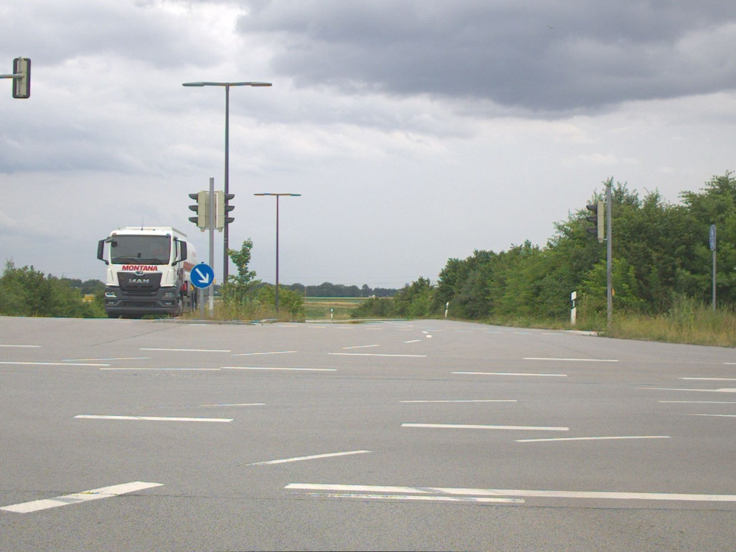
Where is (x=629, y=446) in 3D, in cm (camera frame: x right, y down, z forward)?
(213, 138, 1288)

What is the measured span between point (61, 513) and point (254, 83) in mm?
36679

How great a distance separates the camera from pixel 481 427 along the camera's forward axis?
1412cm

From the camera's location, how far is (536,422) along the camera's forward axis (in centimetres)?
1456

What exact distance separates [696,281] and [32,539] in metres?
37.1

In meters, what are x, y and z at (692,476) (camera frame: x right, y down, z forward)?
(2.31, 1.42, 11.26)

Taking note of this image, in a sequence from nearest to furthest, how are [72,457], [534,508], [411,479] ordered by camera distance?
[534,508], [411,479], [72,457]

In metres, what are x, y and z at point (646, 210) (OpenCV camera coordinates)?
(8.31, -1.94, 47.19)

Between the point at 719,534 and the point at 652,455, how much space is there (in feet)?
11.2

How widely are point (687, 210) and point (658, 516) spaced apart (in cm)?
3699

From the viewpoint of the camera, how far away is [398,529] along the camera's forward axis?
884 cm

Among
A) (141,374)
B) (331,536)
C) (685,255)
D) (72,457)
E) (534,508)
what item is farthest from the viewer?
(685,255)

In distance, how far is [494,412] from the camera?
15555mm

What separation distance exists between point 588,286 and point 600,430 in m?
36.4

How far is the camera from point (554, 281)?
53.2 m

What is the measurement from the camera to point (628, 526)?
914 cm

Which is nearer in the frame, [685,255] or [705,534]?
[705,534]

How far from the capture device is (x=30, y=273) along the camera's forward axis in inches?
2824

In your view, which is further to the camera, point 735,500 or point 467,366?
point 467,366

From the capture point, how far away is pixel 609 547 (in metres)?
8.58

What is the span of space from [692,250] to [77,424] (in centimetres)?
3290

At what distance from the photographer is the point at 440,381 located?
760 inches
